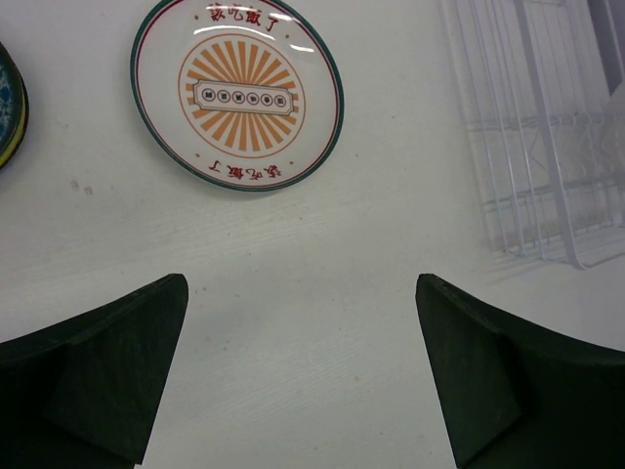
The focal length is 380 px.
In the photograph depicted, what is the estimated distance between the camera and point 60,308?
0.989 ft

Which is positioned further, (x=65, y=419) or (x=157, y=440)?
(x=157, y=440)

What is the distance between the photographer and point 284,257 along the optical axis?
0.38 metres

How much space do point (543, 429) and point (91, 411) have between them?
0.312 feet

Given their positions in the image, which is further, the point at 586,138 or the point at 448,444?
the point at 586,138

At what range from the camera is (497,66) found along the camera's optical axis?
1.733ft

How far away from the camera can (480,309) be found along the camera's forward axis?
4.06 inches

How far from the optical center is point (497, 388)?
0.08m

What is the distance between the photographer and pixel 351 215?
0.41 metres

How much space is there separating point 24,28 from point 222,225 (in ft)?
0.73

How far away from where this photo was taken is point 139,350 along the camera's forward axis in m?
0.11

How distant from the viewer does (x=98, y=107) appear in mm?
325

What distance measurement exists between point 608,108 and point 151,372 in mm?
777

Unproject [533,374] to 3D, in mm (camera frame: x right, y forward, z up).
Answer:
(40, 70, -25)

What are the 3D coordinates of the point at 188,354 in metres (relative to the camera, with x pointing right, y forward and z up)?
(-0.112, 0.336, -0.101)

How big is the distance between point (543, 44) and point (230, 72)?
0.49 meters

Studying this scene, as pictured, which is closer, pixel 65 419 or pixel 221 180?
pixel 65 419
